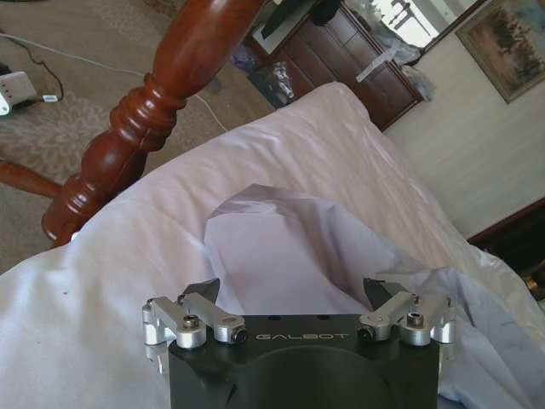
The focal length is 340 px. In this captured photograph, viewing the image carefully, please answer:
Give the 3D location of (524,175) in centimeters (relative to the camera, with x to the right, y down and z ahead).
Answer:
(242.7, -32.0, 323.3)

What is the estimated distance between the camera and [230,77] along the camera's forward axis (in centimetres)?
247.2

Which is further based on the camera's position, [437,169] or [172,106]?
[437,169]

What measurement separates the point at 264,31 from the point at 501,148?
2471 millimetres

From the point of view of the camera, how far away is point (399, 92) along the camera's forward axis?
2.782m

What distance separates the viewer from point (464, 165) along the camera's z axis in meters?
3.335

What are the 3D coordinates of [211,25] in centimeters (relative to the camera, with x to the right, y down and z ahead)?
(-9.0, -26.3, 47.9)

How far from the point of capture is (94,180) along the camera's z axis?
2.089 ft

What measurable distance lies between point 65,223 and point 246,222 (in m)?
0.610

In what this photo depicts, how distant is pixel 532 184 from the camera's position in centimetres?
324.0

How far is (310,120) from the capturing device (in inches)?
29.09

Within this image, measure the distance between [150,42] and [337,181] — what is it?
5.724ft

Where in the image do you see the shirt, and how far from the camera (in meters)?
(281, 247), 0.245 meters

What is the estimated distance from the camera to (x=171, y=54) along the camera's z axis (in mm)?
506

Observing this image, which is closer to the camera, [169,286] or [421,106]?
[169,286]

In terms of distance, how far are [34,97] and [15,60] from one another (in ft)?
0.669

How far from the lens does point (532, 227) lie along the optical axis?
323.9 cm

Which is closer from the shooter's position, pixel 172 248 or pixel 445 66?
pixel 172 248
